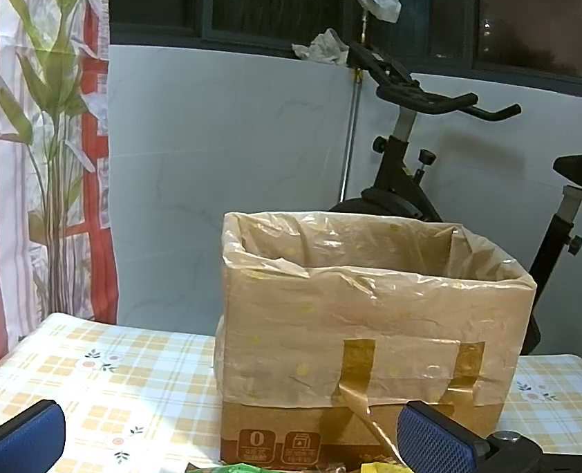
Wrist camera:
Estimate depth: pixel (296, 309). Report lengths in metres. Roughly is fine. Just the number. 0.42
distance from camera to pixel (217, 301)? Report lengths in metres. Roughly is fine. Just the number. 1.64
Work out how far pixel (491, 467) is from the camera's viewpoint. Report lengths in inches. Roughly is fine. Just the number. 3
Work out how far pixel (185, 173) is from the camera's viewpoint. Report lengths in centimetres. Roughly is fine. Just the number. 145
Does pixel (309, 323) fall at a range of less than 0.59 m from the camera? Yes.
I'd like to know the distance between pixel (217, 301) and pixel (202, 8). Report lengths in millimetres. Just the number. 942
